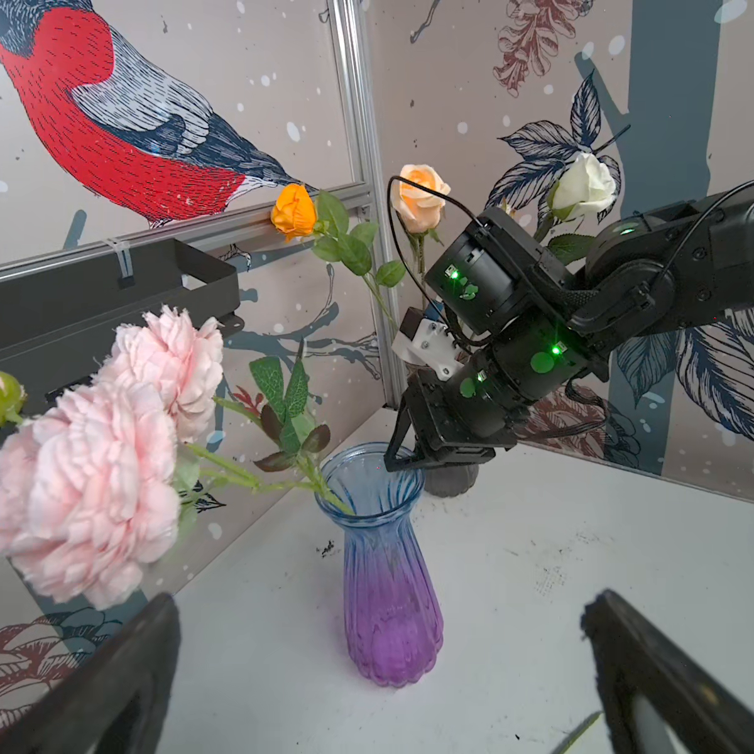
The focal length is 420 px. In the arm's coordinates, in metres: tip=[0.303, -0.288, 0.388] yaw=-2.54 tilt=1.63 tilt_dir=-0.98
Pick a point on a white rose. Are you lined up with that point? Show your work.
White rose: at (583, 192)
Going straight down, the gripper lands: below the picture
Gap right in the picture ≈ 0.206 m
Gap up in the picture ≈ 0.363 m
Picture right, in the arm's axes = (cos(yaw), sin(yaw)) = (cos(-2.54), sin(-2.54)) = (-0.824, -0.566)
Picture up, in the arm's axes = (-sin(yaw), cos(yaw)) = (0.566, -0.824)
Move = gap right · picture right + gap up · picture up = 0.206 · (-0.824, -0.566) + 0.363 · (0.566, -0.824) = (0.036, -0.416) m
Target = tip + move = (0.303, -0.288) + (0.036, -0.416) = (0.339, -0.704) m
Distance to move = √(0.036² + (-0.416)²) = 0.418 m
Lined up (within 0.02 m)? 0.418 ≥ 0.02, so no
